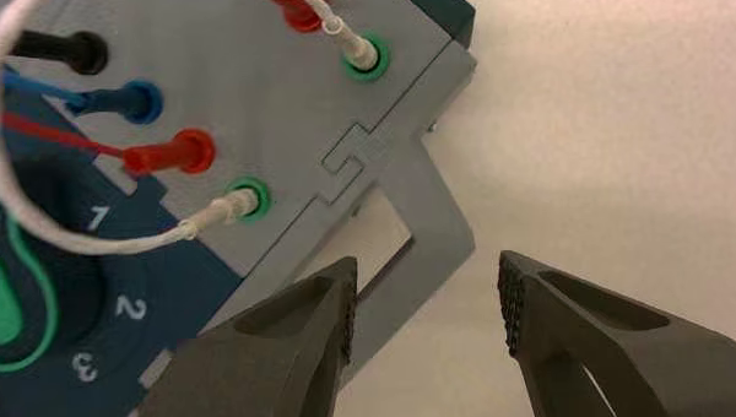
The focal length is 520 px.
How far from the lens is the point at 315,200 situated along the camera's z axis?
0.159 metres

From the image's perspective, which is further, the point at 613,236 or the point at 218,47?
the point at 613,236

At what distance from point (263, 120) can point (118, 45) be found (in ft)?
0.165

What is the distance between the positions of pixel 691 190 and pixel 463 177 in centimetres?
10.0

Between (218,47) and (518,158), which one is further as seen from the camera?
(518,158)

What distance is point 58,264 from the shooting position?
0.157 meters

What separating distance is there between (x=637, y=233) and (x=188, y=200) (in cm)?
18.8

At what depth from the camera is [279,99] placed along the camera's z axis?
0.511 ft

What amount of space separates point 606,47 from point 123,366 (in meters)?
0.224

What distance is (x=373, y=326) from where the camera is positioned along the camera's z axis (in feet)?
0.535

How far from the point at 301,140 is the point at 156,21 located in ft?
0.186

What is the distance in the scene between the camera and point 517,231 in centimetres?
23.7

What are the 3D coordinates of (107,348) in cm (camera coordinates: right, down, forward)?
(-8.5, 4.6, 17.7)

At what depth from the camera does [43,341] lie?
15.6 cm

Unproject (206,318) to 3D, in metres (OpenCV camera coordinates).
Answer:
(-0.051, 0.035, 0.170)

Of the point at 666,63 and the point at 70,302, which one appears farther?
the point at 666,63

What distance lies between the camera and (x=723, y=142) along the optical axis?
21.5 centimetres

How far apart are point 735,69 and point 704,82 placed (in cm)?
1.3

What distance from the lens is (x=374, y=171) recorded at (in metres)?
0.155

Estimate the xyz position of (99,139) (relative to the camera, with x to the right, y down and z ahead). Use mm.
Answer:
(-83, -22, 166)

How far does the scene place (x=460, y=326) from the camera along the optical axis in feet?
0.816
